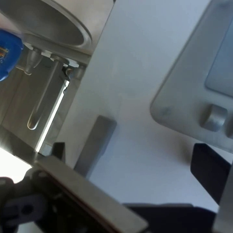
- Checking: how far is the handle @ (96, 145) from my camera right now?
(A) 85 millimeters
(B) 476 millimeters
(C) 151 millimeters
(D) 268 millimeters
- C
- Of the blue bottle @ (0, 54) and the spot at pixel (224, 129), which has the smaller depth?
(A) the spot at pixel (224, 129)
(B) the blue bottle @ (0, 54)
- A
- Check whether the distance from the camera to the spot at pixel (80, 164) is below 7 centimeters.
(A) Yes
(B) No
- B
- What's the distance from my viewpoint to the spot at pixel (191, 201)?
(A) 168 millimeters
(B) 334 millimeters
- A
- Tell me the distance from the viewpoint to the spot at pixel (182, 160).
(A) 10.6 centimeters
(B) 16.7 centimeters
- B
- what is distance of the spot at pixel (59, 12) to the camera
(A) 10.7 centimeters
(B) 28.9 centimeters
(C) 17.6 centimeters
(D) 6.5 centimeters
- B
